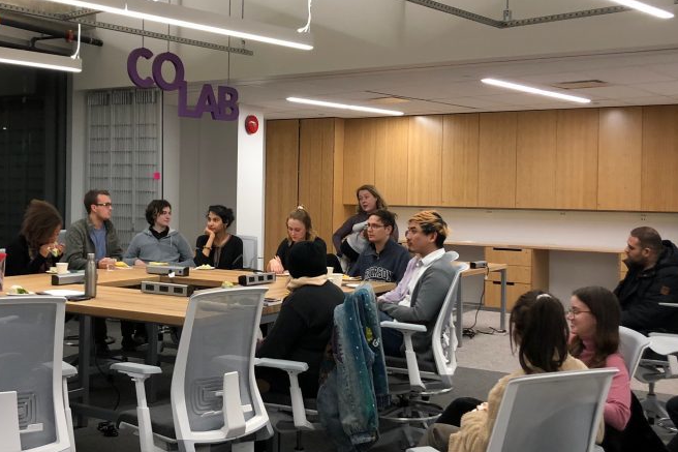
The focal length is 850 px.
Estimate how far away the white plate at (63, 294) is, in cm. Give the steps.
Edges: (41, 293), (84, 296)
Real span ~ 26.0 cm
Apparent span = sqrt((84 - 41)**2 + (296 - 293)**2) = 43 px
Distance = focal length * real span / apparent span = 850 * 26.0 / 43 = 514.0 cm
